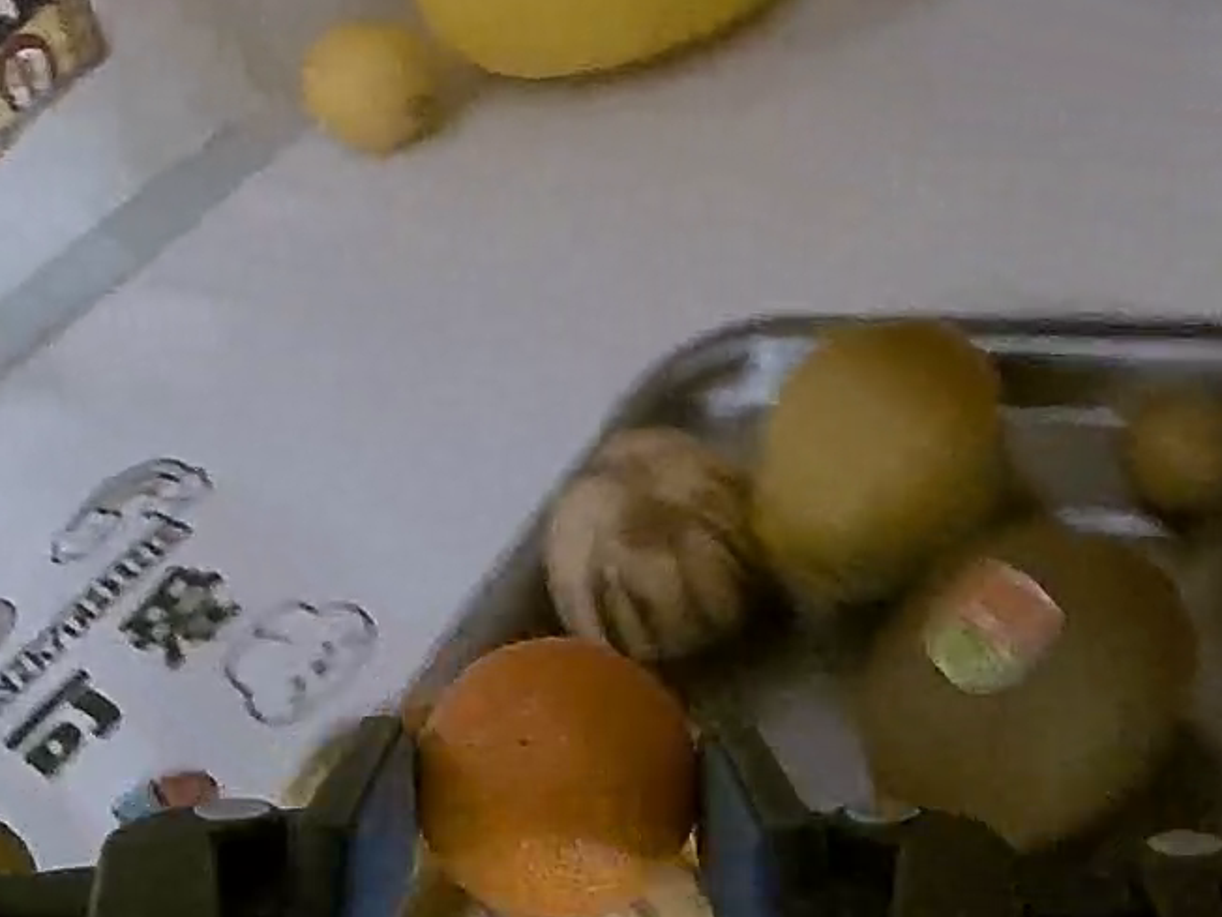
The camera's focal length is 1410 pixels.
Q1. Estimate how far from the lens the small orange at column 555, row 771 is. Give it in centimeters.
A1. 14.0 cm

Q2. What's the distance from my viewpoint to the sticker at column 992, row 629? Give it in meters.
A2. 0.220 m

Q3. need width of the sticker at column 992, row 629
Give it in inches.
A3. 0.9 in

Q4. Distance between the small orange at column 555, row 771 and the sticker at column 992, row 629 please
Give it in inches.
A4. 4.2 in

